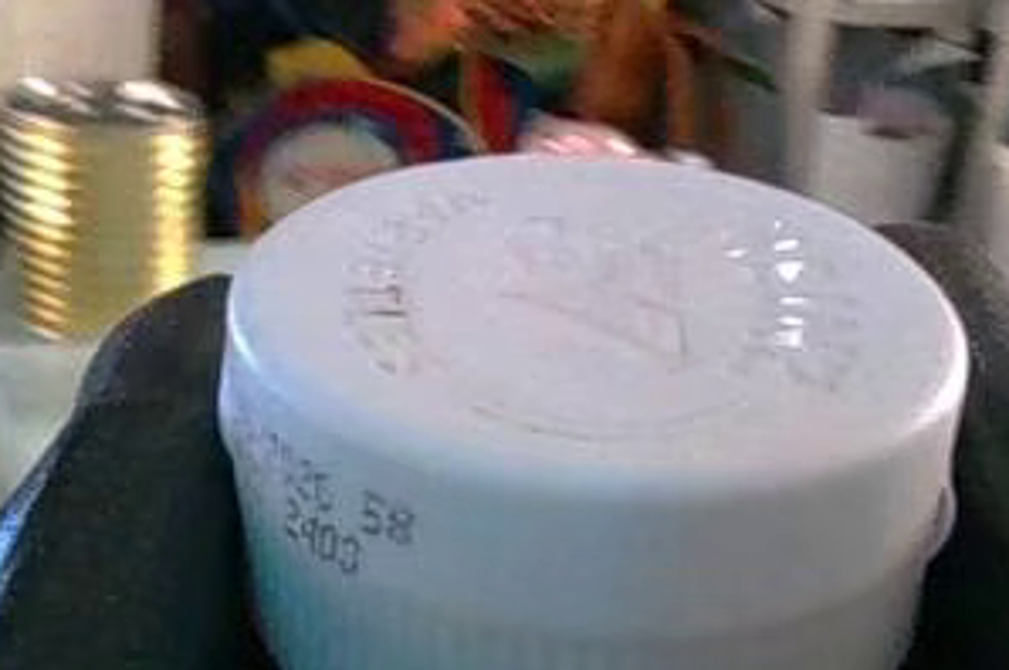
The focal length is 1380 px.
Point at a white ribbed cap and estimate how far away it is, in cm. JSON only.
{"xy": [590, 434], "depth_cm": 5.8}
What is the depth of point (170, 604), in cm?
6.1
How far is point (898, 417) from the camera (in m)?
0.061
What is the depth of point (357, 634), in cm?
6.3
